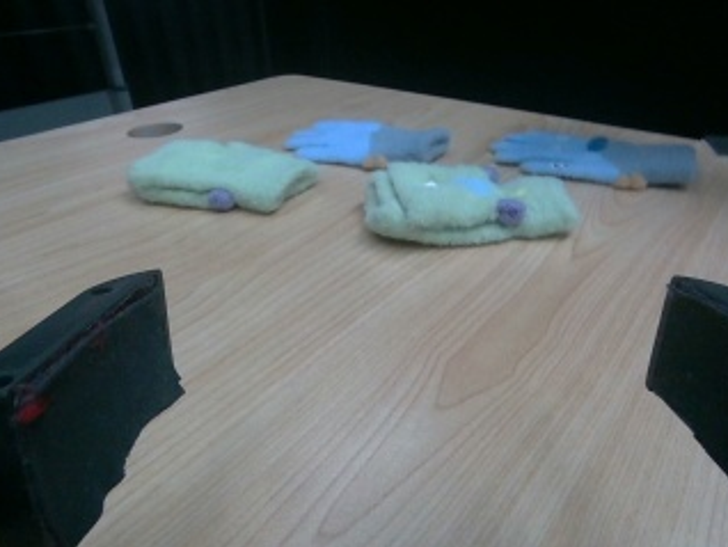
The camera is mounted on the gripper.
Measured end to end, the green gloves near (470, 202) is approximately 11.8 centimetres.
